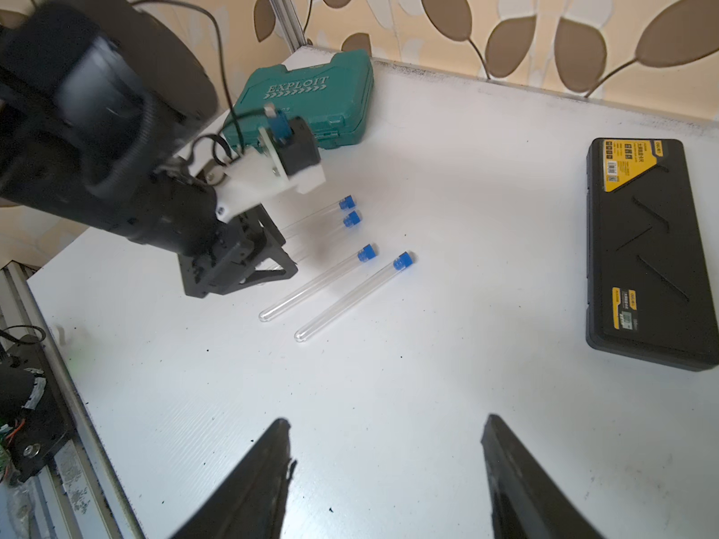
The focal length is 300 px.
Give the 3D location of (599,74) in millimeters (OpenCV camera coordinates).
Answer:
(348, -264, 409)

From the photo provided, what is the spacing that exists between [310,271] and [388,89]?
0.38 m

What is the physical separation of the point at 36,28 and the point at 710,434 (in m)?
0.49

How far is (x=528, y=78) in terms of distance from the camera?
0.47 metres

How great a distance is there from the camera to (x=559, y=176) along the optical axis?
1.226 feet

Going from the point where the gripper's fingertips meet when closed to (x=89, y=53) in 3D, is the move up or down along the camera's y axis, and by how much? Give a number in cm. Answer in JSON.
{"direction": "up", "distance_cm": 14.6}

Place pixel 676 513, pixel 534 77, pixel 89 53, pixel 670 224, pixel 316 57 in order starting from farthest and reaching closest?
pixel 316 57, pixel 534 77, pixel 670 224, pixel 676 513, pixel 89 53

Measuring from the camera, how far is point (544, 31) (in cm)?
41.8

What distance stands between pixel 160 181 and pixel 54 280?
0.52m

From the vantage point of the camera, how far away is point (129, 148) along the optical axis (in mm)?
176

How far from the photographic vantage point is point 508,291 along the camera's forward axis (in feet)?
1.05

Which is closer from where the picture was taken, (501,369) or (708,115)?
(501,369)

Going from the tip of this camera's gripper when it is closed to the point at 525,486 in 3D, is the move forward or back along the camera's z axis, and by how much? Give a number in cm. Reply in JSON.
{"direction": "back", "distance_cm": 2.9}

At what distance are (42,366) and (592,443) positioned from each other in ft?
2.16

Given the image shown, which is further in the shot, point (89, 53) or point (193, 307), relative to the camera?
point (193, 307)

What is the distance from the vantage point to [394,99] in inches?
21.58

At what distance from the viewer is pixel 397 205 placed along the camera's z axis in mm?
424

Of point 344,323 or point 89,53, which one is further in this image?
point 344,323

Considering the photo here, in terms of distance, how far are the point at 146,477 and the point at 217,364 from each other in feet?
0.39

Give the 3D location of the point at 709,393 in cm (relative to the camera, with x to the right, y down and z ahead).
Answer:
(29.4, 9.7, 23.5)

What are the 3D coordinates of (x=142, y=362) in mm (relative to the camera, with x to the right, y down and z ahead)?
(-280, 112, 415)

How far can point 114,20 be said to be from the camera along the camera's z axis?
0.16m

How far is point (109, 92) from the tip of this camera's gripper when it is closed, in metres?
0.20

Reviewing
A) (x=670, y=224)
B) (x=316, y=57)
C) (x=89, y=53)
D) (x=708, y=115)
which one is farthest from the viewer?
(x=316, y=57)

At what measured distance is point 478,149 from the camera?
435mm

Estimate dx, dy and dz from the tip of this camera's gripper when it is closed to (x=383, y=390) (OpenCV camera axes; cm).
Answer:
(1.9, 6.6, 21.4)

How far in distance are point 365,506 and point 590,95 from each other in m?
0.59
